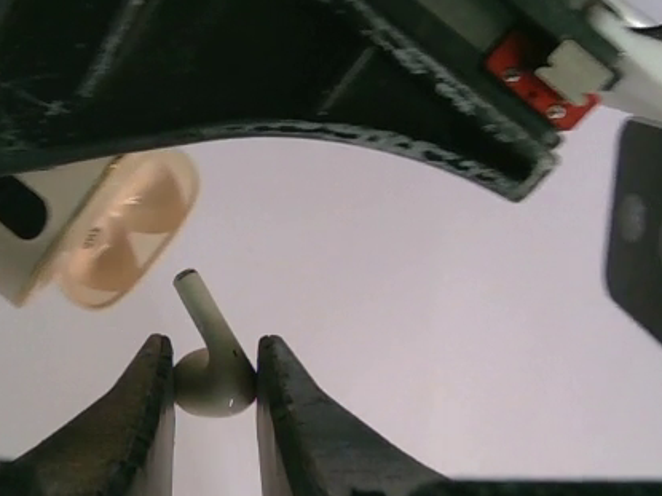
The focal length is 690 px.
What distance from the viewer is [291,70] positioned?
0.421 ft

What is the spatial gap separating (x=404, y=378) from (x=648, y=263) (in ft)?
2.23

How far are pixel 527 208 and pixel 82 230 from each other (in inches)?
30.38

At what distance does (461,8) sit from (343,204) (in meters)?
0.70

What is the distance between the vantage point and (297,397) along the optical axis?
3.93 inches

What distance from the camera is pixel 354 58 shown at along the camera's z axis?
122 millimetres

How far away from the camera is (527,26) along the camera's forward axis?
0.12 m

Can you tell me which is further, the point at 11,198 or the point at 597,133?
the point at 597,133

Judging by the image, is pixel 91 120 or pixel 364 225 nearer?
pixel 91 120

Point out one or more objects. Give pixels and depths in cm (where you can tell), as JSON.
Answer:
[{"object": "beige earbud", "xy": [212, 373], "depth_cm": 13.2}, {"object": "case", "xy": [114, 233]}]

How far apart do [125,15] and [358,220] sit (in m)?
0.70

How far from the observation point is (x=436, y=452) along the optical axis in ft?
2.67

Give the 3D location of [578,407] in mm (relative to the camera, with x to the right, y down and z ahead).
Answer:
(283, 187, 855)

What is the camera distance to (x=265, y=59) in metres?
0.13

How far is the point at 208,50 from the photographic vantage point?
0.13 meters

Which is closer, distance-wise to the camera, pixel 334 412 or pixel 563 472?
pixel 334 412

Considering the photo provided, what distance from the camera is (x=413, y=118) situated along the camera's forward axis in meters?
0.12

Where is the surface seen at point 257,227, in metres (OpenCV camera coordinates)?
(-0.088, -0.024, 0.799)
